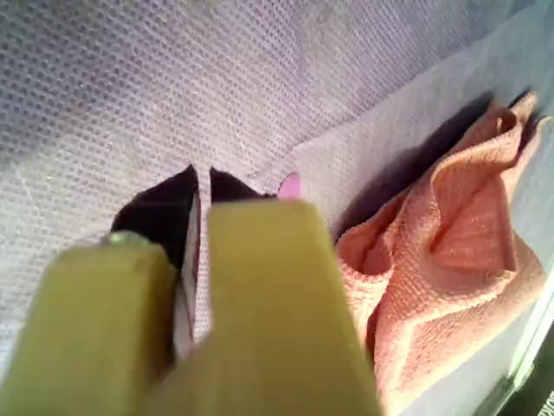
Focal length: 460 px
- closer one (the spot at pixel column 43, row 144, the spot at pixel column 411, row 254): spot at pixel column 43, row 144
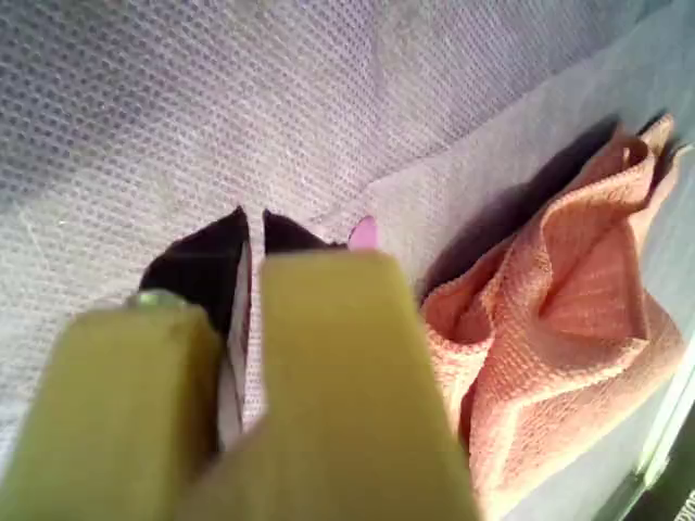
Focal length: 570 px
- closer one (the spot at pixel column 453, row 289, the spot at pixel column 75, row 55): spot at pixel column 75, row 55
